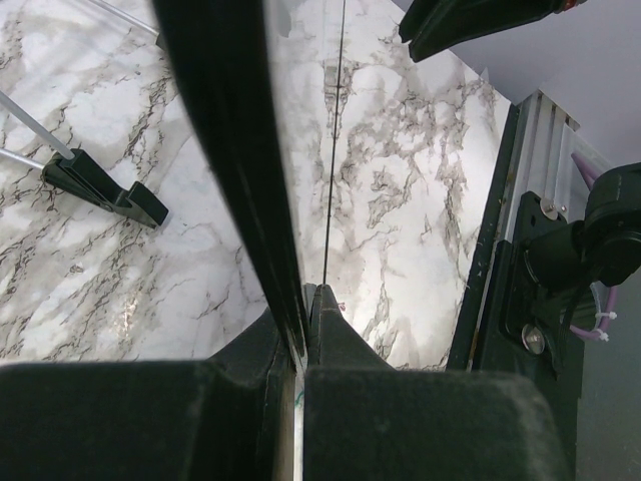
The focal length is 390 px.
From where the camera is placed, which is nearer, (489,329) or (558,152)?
(489,329)

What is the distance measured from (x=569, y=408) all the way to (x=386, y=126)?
33.4cm

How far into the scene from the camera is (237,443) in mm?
51

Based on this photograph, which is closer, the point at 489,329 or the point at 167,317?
the point at 167,317

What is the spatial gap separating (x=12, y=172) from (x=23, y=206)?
2.4cm

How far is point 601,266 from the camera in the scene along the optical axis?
0.339m

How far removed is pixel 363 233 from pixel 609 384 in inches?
12.71

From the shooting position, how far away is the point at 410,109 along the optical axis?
44.2 centimetres

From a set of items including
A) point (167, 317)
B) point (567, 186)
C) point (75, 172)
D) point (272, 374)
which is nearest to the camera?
point (272, 374)

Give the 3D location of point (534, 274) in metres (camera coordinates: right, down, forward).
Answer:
(0.221, 0.030, 0.407)

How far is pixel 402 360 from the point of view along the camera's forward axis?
1.040ft

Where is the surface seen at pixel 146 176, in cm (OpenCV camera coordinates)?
(-12.6, -4.9, 27.9)

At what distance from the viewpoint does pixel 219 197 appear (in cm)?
29.9

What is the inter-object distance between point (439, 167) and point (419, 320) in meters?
0.178

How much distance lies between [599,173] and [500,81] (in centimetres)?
20.3

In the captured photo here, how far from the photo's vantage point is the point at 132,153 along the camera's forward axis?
28.1 centimetres

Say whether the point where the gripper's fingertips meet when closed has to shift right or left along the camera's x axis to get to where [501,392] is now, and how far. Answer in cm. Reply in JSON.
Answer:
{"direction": "right", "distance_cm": 2.1}

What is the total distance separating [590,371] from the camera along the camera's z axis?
0.410m

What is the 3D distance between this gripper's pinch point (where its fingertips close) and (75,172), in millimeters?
167

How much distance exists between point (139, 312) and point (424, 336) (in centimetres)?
22.4

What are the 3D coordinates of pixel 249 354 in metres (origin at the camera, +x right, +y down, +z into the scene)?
(-0.015, 0.023, 0.081)

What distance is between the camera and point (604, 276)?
0.346 metres

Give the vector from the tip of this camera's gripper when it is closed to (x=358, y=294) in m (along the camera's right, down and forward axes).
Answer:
(0.035, 0.021, 0.172)

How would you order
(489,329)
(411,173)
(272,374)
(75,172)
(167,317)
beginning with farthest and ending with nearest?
1. (411,173)
2. (489,329)
3. (167,317)
4. (75,172)
5. (272,374)

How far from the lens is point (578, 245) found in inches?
14.23

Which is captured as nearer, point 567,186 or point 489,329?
point 489,329

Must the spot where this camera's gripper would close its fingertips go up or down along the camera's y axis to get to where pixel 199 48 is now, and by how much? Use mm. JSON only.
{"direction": "up", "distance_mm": 39}
